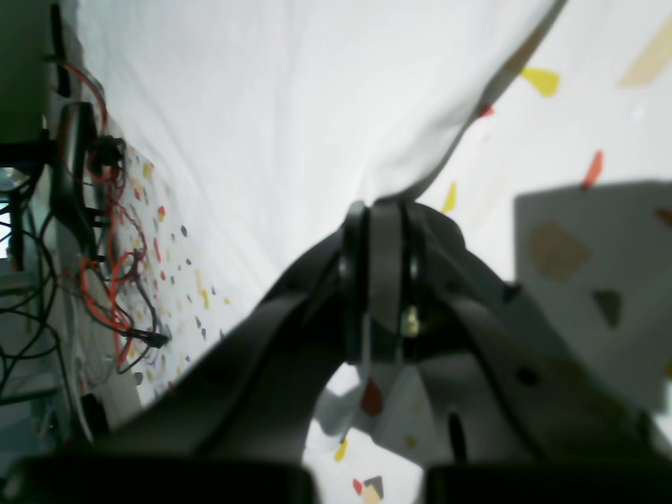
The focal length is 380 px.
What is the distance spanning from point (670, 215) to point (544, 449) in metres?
0.05

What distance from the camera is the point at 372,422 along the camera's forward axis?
141mm

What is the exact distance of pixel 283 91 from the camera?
0.16m

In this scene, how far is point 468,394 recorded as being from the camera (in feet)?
0.23

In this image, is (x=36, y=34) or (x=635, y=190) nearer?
(x=635, y=190)

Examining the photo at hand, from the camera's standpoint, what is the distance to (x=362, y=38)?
11.8 centimetres

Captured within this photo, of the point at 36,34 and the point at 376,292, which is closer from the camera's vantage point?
the point at 376,292

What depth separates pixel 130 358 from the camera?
434 millimetres

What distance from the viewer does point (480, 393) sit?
0.06 meters

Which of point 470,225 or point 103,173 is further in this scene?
point 103,173

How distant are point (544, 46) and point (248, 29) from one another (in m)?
0.13

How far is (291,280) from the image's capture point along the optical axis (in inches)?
3.47

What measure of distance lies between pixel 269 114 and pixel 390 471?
0.492 feet

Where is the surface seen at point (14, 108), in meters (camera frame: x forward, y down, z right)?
(0.681, -0.235, -0.520)

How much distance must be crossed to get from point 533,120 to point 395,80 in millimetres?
44

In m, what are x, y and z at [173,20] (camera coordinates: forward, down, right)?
(0.235, -0.135, -0.093)

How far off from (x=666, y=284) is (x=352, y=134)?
0.318 feet

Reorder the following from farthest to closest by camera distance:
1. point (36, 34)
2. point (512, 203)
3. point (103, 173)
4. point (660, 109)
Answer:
point (36, 34) > point (103, 173) > point (512, 203) > point (660, 109)

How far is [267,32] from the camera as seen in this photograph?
16.0cm

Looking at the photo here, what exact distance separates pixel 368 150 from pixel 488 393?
0.09 m

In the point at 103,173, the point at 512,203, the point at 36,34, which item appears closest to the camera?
the point at 512,203

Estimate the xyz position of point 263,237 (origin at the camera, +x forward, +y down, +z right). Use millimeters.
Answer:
(186, -7, -33)

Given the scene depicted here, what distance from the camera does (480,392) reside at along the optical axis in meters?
0.06
